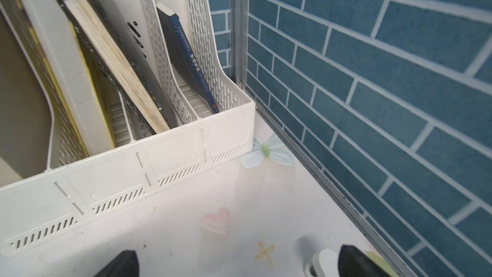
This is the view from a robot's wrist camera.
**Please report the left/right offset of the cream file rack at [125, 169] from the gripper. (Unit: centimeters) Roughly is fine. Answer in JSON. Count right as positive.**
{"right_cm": -13}

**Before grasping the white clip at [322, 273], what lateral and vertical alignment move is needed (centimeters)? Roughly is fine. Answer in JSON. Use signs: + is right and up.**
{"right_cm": 8, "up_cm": -11}

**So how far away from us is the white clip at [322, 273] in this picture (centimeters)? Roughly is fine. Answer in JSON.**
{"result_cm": 20}

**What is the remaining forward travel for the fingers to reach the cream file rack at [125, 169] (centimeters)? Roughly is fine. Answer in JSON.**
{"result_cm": 14}

